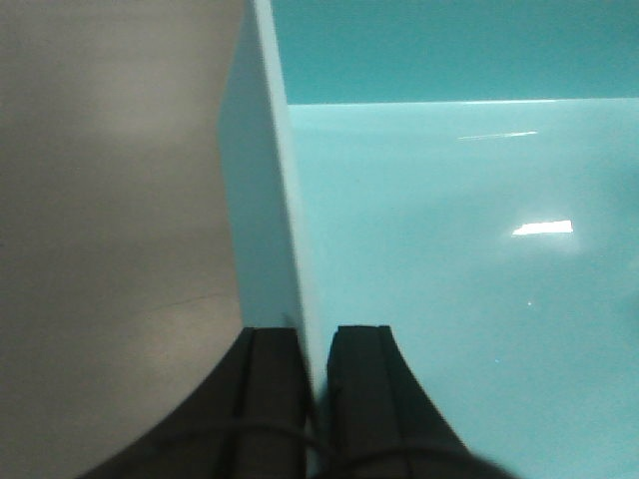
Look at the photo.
- What's the depth to the spot at (252, 62) (mm)?
= 128
- What's the depth to the spot at (207, 440) (mm)?
= 69
- What's the depth to the spot at (401, 119) (mm)?
= 233
- What's the depth to the spot at (427, 93) (mm)?
= 234
- What's the depth to the spot at (259, 279) (mm)?
= 159
- What's the depth to the spot at (342, 116) (mm)?
= 226
- Depth estimate for the spot at (540, 192), please. Measure in mm.
= 246
- Find the distance between the spot at (427, 93) and the spot at (252, 62). Measure in mm.
= 129
